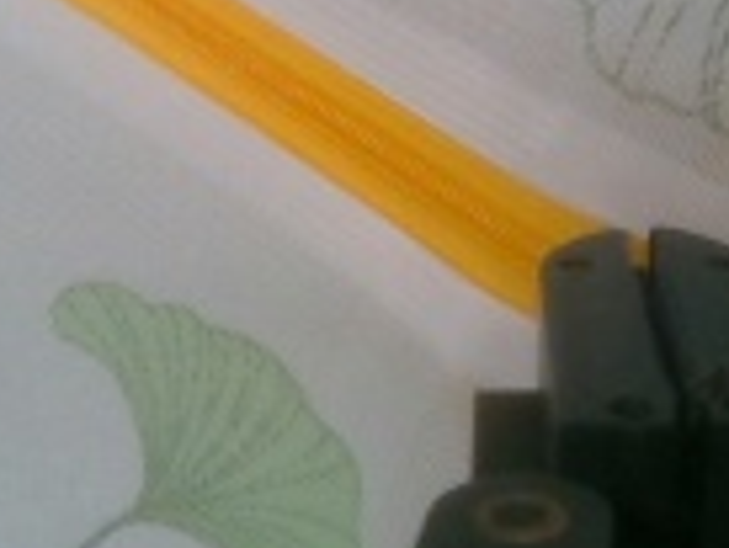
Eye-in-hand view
Check whether the camera can see an orange zipper.
Answer:
Yes.
Is point (635, 39) farther from the camera than point (268, 274)?
Answer:
No.
Depth reading at point (481, 343)? A rough figure will do.
Answer:
126 millimetres.
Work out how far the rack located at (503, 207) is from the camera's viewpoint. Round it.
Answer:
Not in the image.
